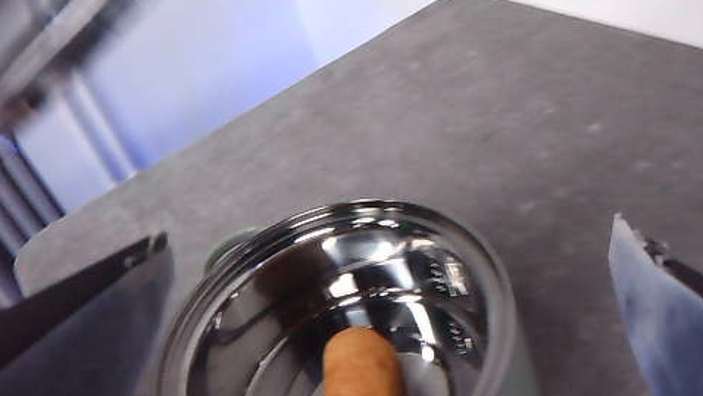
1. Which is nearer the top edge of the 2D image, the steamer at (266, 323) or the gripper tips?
the gripper tips
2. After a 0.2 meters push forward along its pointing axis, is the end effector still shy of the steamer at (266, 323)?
yes
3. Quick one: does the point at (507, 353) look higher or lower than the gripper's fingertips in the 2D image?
lower
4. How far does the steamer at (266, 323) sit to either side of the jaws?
9.9 centimeters left
